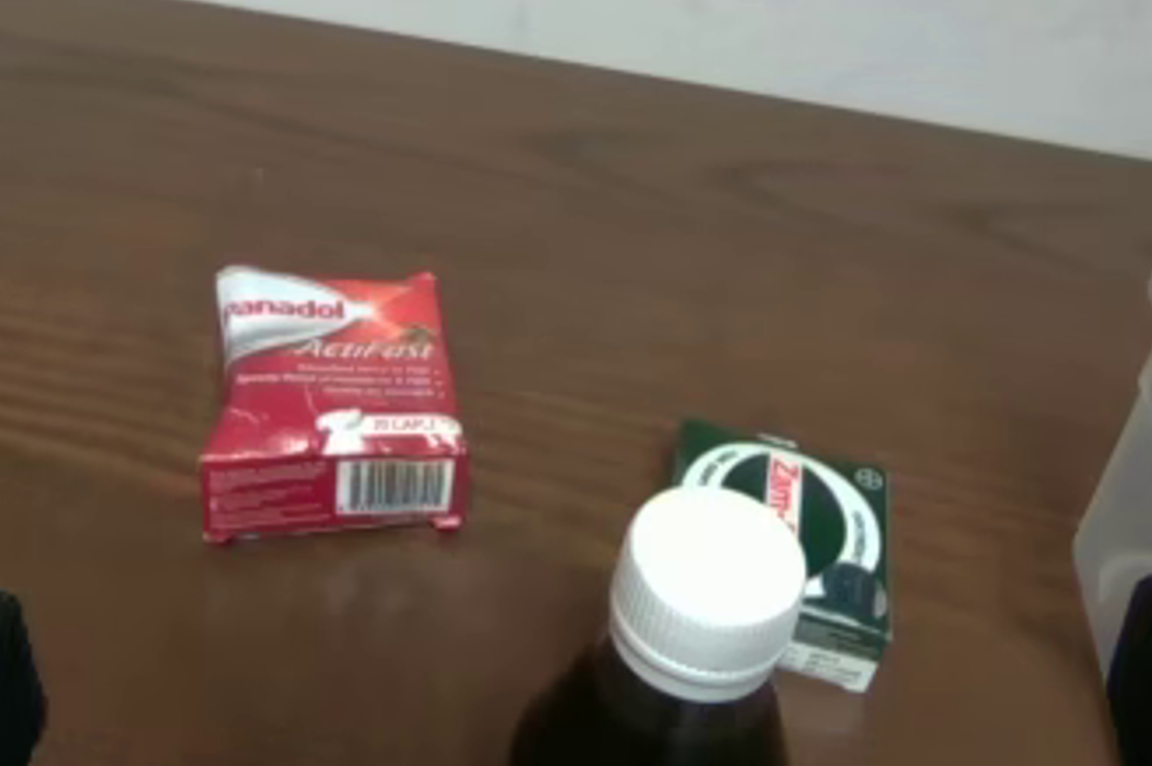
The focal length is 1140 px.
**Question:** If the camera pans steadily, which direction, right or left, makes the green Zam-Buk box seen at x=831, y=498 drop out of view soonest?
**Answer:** left

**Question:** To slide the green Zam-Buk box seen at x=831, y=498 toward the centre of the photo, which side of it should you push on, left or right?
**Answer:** right

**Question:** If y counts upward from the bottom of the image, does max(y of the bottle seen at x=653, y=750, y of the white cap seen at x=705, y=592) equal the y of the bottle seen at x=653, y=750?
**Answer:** no

